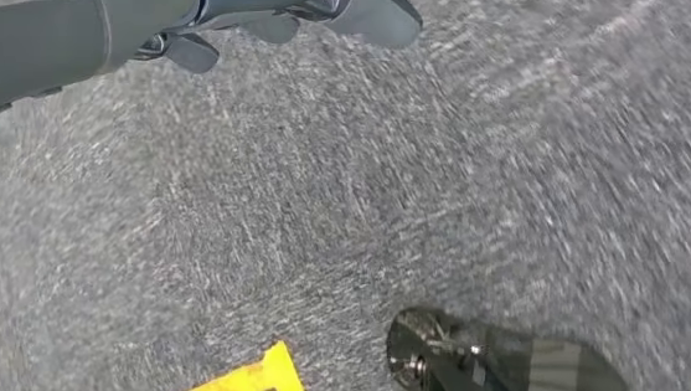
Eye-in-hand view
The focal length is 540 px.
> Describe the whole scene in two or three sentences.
A grey, textured surface that looks like carpet fills most of the view. A grey mechanical hand or gripper reaches in from the top left, and part of a bright yellow item shows at the bottom edge. A dark, partly see-through object with shiny parts is at the bottom right.
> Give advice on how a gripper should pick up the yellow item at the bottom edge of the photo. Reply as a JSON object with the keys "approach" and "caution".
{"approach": "Move the camera to bring the whole item into view, then close the gripper gently on an exposed edge.", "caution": "Only part of the item is visible, so check its full shape before grasping."}
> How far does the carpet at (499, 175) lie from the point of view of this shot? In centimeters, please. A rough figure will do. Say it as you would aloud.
Forty-five centimetres.
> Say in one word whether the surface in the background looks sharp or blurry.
Blurry
